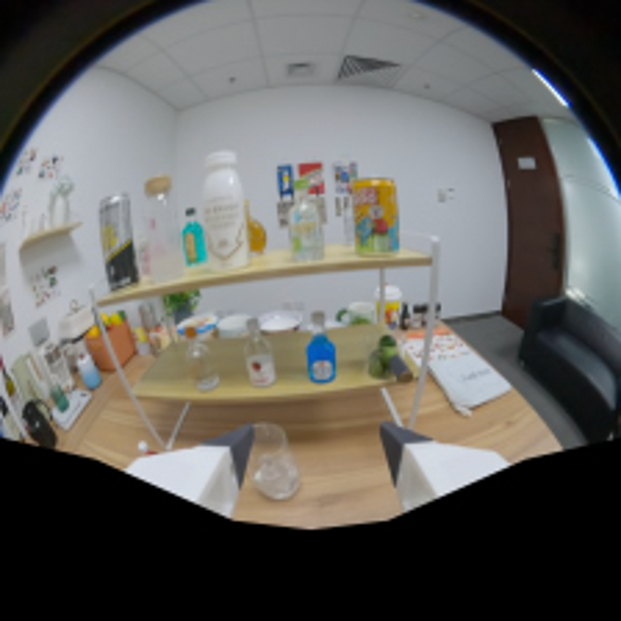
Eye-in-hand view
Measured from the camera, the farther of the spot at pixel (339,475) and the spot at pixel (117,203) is the spot at pixel (339,475).
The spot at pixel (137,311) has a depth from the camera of 69.7 cm.
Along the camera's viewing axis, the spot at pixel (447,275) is 220.0 cm out.
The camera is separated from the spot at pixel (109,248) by 23.7 cm.
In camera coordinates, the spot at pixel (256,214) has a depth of 190.4 cm.
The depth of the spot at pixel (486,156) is 170.6 cm.
